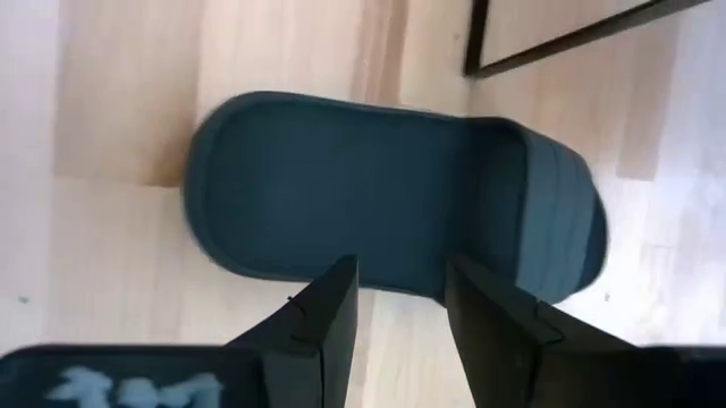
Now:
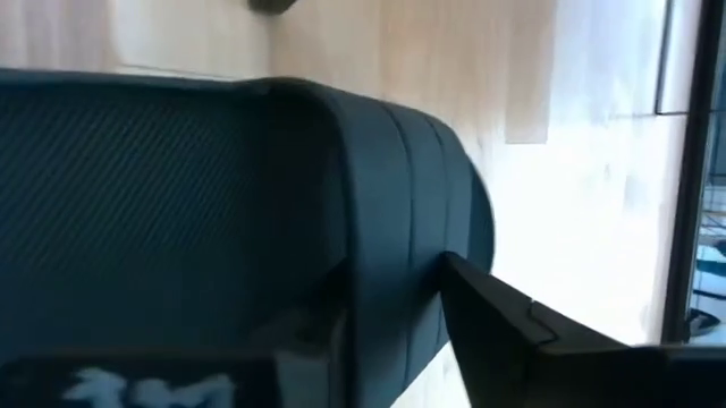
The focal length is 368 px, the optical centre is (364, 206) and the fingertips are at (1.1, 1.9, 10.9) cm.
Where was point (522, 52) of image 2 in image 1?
[640, 106]
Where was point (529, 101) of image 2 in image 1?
[641, 145]
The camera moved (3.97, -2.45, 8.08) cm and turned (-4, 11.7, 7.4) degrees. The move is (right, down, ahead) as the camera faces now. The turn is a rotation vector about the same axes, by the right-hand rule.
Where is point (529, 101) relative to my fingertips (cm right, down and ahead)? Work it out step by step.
In image 1: (641, 145)
Lens distortion: small
Without the rotation = (641, 145) rotated by (4, -11.7, -7.4) degrees = (531, 100)
Shift in x = 531 − 529 = 2 px, too small to triangulate
Depth ≈ 22.7 cm
Right of the camera = (x − centre x) × depth ÷ focal length = (529 − 364) × 22.7 ÷ 368 = 10.2 cm
Down from the camera = (y − centre y) × depth ÷ focal length = (101 − 206) × 22.7 ÷ 368 = -6.5 cm
From the fingertips = (right, down, depth) − fingertips = (10.2, -6.5, 22.7) − (1.1, 1.9, 10.9) = (9.1, -8.4, 11.8) cm
Between the fingers? no
